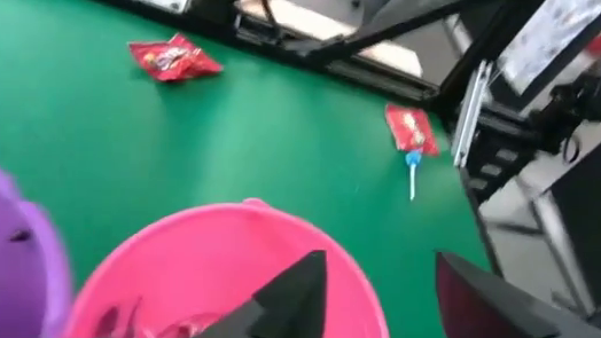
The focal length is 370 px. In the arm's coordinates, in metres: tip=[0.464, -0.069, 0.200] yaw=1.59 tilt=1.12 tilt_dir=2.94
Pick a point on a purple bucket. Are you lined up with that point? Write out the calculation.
Purple bucket: at (26, 282)
Going straight down, the gripper lands: below the picture
Gap right in the picture ≈ -0.131 m
Gap up in the picture ≈ 0.035 m
Picture right, in the arm's axes = (cos(yaw), sin(yaw)) = (cos(1.59), sin(1.59)) = (-0.019, 1.000)
Picture up, in the arm's axes = (-sin(yaw), cos(yaw)) = (-1.000, -0.019)
Move = gap right · picture right + gap up · picture up = -0.131 · (-0.019, 1.000) + 0.035 · (-1.000, -0.019) = (-0.033, -0.132) m
Goal = tip + move = (0.464, -0.069) + (-0.033, -0.132) = (0.431, -0.201) m
Distance to move = √((-0.033)² + (-0.132)²) = 0.136 m
Lined up (within 0.02 m)? 0.136 ≥ 0.02, so no
